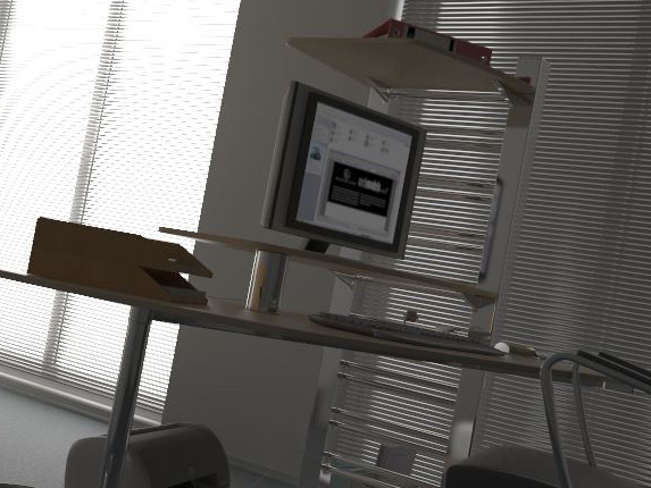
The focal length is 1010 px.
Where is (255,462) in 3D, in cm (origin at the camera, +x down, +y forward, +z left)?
(93, 425, 30)

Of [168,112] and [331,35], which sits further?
[168,112]

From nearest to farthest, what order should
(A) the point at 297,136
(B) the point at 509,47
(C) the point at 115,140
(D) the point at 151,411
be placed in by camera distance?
(A) the point at 297,136
(B) the point at 509,47
(D) the point at 151,411
(C) the point at 115,140

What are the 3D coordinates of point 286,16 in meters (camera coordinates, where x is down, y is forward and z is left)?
(-1.01, 4.49, 0.17)

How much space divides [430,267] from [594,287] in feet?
2.15

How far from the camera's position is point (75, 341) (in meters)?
5.02

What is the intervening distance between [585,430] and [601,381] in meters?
0.37

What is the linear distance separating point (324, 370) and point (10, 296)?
109 inches

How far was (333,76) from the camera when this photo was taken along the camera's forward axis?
431cm

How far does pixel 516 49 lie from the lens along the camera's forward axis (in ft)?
13.0

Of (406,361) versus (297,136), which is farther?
(406,361)

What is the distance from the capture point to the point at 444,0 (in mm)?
4150

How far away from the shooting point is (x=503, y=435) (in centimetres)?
376

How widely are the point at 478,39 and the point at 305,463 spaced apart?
1880 mm

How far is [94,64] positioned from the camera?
17.7 feet

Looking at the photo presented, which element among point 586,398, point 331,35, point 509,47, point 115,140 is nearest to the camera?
point 586,398

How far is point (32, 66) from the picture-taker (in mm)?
5665

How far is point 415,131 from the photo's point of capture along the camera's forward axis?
2818 mm

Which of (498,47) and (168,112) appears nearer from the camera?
(498,47)

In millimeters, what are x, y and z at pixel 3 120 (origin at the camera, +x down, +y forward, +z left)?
(-714, 5734, 1859)

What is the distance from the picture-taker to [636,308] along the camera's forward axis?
11.7 ft

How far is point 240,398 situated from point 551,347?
137 cm

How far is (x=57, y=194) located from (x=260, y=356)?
178cm
